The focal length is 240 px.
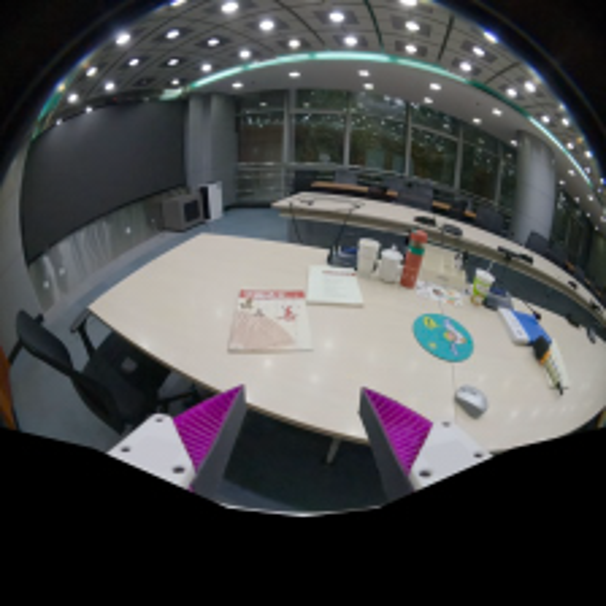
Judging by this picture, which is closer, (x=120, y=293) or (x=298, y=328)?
(x=298, y=328)

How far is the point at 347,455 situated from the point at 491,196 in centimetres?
619.1

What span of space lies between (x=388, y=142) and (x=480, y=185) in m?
2.470

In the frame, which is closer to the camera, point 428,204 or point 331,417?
point 331,417

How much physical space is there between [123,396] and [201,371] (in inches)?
22.51

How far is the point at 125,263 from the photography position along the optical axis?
2952 mm

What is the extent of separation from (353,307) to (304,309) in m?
0.158

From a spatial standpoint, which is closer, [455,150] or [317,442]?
[317,442]

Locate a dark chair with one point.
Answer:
[68, 363]

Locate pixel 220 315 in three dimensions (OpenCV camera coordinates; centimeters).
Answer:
(-25.0, 3.9, 68.4)

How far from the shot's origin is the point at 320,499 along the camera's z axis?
772 millimetres

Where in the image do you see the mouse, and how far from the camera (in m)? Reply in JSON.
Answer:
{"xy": [472, 401], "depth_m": 0.395}

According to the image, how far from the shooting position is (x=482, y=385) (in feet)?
1.513

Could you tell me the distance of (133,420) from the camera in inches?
25.64

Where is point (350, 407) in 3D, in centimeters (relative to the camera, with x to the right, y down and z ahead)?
(9.6, 21.5, 44.7)

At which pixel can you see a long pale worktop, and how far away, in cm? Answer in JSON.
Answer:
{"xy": [190, 304], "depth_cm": 72.3}

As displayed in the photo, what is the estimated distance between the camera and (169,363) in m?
0.513

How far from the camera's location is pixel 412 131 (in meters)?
3.796

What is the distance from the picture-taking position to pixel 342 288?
81.9cm

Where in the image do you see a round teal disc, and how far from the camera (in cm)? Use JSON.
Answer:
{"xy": [442, 336], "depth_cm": 62.3}

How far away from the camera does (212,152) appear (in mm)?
3914
